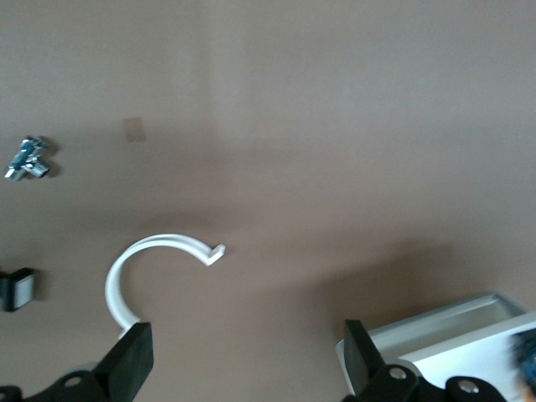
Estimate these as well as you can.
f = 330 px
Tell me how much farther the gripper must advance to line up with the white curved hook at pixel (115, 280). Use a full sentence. Measured along the approach axis, the fingertips are short of the white curved hook at pixel (115, 280) by 0.277 metres.
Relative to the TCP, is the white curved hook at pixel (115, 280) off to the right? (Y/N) N.
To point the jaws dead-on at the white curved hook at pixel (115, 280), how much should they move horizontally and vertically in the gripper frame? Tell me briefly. Go 0.204 metres to the left and 0.068 metres down.
